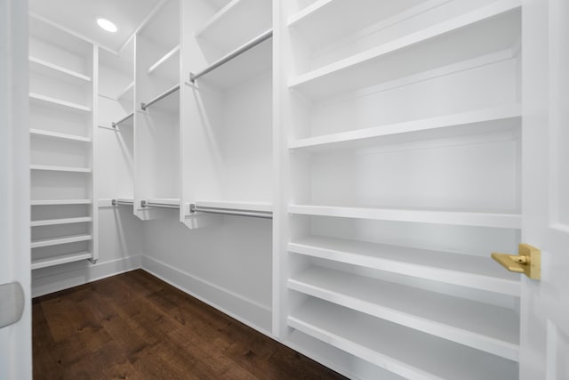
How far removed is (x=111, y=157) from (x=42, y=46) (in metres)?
1.16

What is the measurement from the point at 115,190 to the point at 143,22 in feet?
5.89

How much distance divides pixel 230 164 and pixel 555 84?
1.53m

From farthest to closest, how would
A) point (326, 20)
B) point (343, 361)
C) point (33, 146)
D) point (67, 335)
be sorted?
1. point (33, 146)
2. point (67, 335)
3. point (343, 361)
4. point (326, 20)

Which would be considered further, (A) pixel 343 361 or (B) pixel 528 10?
(A) pixel 343 361

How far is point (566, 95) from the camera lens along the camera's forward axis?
325 mm

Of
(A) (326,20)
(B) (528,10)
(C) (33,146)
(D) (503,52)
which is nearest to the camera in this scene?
(B) (528,10)

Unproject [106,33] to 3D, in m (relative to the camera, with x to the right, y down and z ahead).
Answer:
(-1.80, -1.58, 2.00)

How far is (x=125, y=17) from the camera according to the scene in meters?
1.80

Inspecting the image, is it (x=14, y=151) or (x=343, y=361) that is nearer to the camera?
(x=14, y=151)

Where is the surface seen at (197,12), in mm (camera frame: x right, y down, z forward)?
(-614, -1254, 1404)

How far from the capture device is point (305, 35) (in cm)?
98

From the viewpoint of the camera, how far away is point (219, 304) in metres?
1.66

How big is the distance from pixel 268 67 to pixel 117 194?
2381mm

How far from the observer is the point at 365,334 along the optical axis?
823 millimetres

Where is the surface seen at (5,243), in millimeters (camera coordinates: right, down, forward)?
(-450, 86, 320)

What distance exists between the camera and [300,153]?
103 cm

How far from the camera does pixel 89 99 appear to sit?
2117 millimetres

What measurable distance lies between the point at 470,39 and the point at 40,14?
3204 millimetres

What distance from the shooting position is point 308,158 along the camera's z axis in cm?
111

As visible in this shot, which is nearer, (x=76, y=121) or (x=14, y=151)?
(x=14, y=151)

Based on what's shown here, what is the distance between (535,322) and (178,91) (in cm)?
204

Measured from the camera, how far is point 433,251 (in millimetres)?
809
